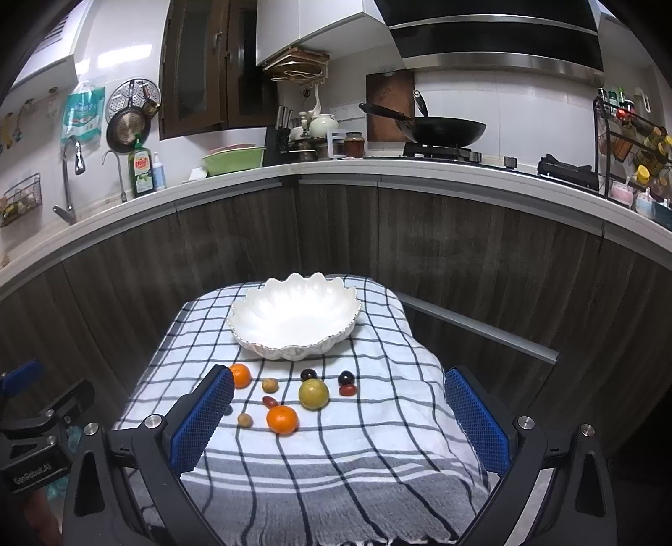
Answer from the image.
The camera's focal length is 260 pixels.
So is pixel [430, 90] further from the camera than 66 in, would you say? (Y/N)
N
How far is pixel [175, 400] from where the picture was taken, in inches? Digits only.
14.6
Please tell me the depth of pixel [428, 346] as seen from the camera. Give it in inches. Digits only.
29.8
Is pixel [347, 123] nearer the camera than pixel [345, 316], or is it the reverse?
pixel [345, 316]
